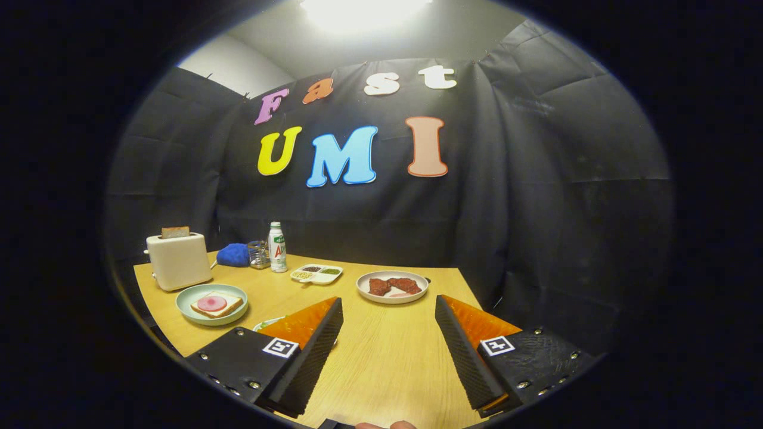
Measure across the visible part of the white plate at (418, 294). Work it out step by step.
Actual size ≈ 20.1 cm
Edge pixels: (355, 286), (427, 289)
Size in the image = √((427 − 355)² + (289 − 286)²) = 72 px
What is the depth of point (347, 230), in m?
0.812
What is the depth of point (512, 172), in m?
0.614
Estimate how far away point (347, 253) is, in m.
0.819
